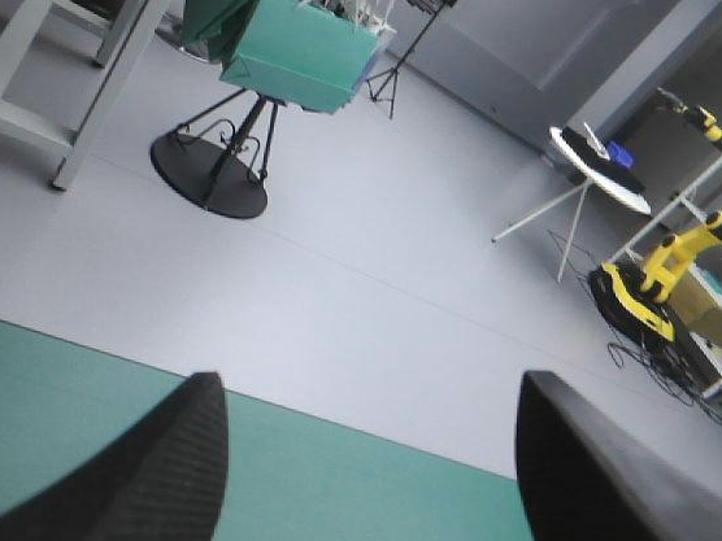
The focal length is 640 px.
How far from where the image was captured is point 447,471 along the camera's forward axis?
765mm

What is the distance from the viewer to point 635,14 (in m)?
5.31

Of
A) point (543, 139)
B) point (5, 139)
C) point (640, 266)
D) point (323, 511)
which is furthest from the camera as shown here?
point (543, 139)

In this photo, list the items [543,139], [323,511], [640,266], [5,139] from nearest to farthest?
[323,511] < [5,139] < [640,266] < [543,139]

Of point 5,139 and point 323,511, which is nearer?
point 323,511

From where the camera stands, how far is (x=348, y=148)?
12.460 ft

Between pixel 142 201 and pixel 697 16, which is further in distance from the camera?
pixel 697 16

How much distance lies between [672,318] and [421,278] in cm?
219.4

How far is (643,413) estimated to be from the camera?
3329 mm

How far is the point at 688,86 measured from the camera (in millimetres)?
5475

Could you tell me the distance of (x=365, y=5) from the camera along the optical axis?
89.42 inches

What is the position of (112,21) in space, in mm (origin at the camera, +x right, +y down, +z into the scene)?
(-1103, -1110, 2859)

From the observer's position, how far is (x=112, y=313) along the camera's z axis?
1.80 meters

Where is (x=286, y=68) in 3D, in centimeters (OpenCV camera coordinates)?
(-24.5, -66.7, 209.7)

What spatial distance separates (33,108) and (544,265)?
306.9cm

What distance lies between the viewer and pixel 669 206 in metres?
4.61

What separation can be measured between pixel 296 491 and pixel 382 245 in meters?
2.50

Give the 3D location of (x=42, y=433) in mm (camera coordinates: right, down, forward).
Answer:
(-243, 125, 503)

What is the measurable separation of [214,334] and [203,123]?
1350 mm

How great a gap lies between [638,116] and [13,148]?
5.19 meters

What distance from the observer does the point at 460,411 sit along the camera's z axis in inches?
94.57

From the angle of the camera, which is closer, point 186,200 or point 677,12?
point 186,200

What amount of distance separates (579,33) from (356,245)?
3.64 meters
